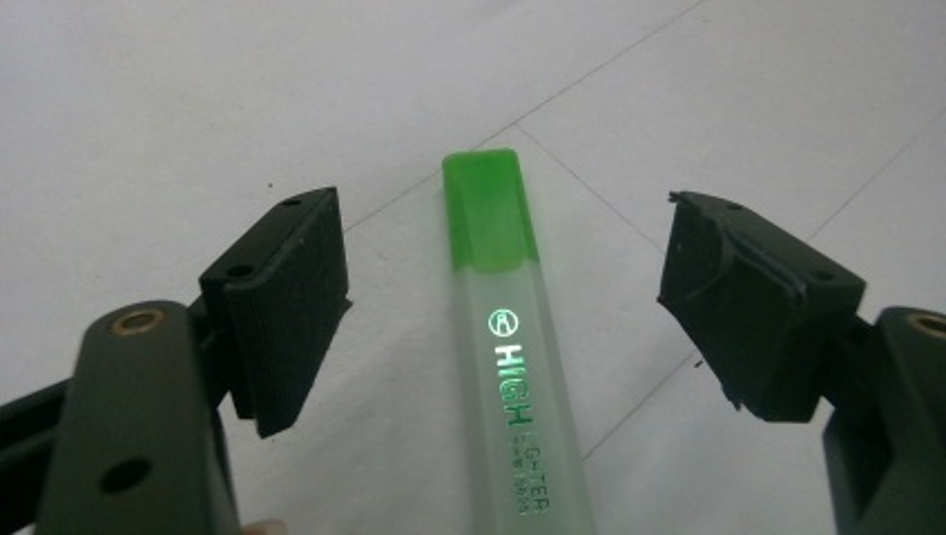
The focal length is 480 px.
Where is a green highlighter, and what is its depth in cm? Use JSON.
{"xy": [534, 502], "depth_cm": 10.5}
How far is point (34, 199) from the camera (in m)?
0.160
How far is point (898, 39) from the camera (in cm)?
19.5
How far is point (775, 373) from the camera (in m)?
0.077
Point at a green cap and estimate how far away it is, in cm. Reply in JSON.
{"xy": [487, 206], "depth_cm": 14.1}
